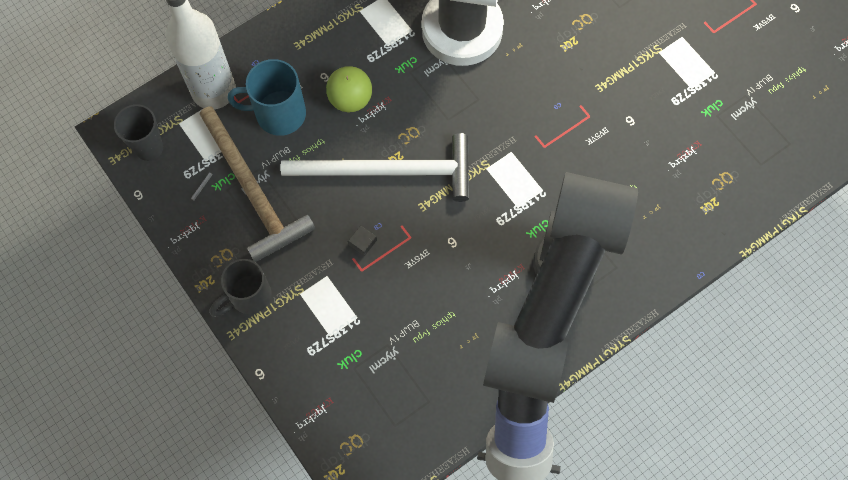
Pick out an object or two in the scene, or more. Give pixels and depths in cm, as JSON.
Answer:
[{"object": "mug", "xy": [243, 288], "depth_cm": 174.6}]

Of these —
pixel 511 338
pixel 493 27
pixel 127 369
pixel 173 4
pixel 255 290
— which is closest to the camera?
pixel 511 338

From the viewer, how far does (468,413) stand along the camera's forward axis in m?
1.679

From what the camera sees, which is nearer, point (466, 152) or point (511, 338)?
point (511, 338)

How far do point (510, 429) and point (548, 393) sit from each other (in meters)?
0.086

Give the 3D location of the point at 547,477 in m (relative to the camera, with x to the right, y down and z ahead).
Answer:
(0.258, 0.495, 2.304)

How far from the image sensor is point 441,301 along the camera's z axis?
1739mm

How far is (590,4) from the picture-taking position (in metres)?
1.918

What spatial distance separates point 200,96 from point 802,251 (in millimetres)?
1400

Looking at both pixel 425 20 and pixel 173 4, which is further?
pixel 425 20

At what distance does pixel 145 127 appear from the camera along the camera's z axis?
5.948 ft

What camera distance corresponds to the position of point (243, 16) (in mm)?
2684

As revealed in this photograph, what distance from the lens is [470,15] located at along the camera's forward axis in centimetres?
178.1

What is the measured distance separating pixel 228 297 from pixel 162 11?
1.249 metres

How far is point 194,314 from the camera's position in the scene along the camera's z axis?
7.976 ft

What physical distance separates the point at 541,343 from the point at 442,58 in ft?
2.520

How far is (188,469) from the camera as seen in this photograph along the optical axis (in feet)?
7.602

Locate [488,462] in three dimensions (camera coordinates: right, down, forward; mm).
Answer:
(79, 272, 1351)
